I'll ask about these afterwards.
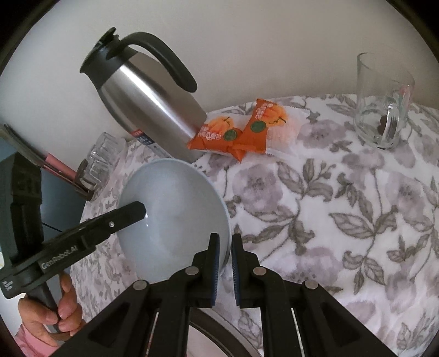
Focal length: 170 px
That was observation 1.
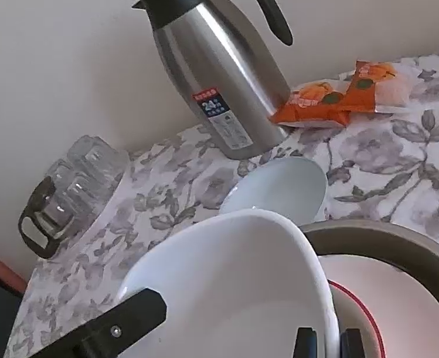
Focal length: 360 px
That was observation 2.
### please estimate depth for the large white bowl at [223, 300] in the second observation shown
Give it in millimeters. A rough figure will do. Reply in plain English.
It's 168 mm away.

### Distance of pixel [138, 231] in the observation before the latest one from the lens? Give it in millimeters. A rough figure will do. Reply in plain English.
It's 156 mm away.

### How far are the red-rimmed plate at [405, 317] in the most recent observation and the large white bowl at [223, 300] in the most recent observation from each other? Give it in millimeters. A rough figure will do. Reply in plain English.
About 110 mm apart.

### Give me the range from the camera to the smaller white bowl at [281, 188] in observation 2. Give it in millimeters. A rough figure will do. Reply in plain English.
About 358 mm from the camera.

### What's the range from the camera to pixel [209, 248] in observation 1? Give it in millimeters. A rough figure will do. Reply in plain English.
98 mm or so.

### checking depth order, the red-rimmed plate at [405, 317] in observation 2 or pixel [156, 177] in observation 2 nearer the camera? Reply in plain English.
The closer one is the red-rimmed plate at [405, 317] in observation 2.

